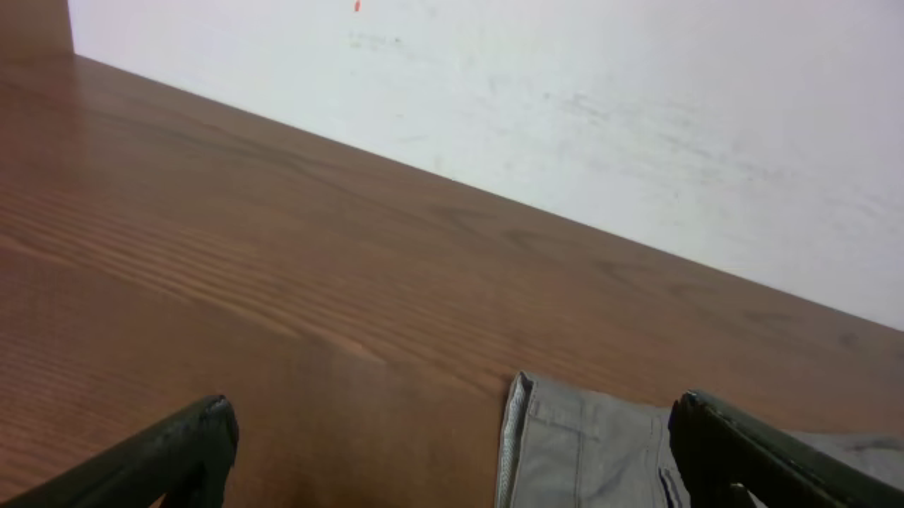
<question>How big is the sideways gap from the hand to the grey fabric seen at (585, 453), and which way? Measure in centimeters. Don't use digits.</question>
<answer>Right nine centimetres</answer>
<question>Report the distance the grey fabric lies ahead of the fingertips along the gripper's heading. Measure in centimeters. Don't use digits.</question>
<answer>Fourteen centimetres</answer>
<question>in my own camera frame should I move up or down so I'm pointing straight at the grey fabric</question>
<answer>Down</answer>
